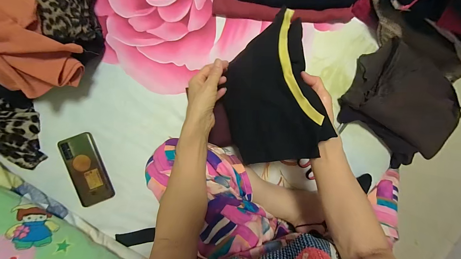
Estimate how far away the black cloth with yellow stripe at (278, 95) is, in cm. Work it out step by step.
Opposite edges: (274, 17), (318, 157)
Real size across the view ≈ 26.0 cm
Apparent size = √((318 − 274)² + (157 − 17)²) = 147 px
Focal length ≈ 190 px
Distance from the camera = focal length × real size ÷ apparent size = 190 × 26.0 ÷ 147 = 33.6 cm
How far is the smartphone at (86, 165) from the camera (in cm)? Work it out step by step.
Opposite edges: (72, 136), (99, 202)
Real size across the view ≈ 16.2 cm
Apparent size = √((99 − 72)² + (202 − 136)²) = 71 px
Distance from the camera = focal length × real size ÷ apparent size = 190 × 16.2 ÷ 71 = 43.4 cm
